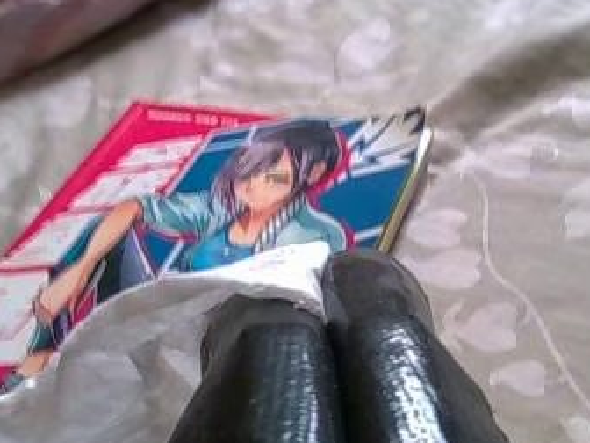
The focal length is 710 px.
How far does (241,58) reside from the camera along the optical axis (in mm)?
364

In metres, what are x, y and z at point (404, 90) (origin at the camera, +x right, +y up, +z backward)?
(0.049, 0.058, -0.318)

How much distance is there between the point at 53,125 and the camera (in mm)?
356

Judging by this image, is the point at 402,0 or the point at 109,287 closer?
the point at 109,287

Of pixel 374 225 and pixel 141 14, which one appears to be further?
pixel 141 14

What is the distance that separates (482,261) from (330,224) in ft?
0.176

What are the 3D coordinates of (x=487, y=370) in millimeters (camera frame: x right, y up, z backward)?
(58, -45, -211)

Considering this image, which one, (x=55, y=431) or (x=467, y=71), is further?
(x=467, y=71)

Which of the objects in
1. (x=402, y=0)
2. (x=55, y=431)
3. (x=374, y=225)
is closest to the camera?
(x=55, y=431)

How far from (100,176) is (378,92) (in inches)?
5.02

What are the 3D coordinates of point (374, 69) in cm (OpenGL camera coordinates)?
(3.7, 7.1, -33.4)

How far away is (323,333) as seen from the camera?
2.91 inches

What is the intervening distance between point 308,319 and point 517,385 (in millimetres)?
151

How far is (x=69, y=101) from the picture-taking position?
370mm

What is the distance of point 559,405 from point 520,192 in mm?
89

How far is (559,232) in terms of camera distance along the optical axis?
0.245m

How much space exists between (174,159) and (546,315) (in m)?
0.160

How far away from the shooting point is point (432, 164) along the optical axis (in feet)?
0.917

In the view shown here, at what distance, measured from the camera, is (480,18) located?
349 mm

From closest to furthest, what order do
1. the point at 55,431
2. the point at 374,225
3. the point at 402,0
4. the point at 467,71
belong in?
1. the point at 55,431
2. the point at 374,225
3. the point at 467,71
4. the point at 402,0

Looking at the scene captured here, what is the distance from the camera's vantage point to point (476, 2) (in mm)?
359

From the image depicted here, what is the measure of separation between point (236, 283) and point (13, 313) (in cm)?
19.2

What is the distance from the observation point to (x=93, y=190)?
293 millimetres
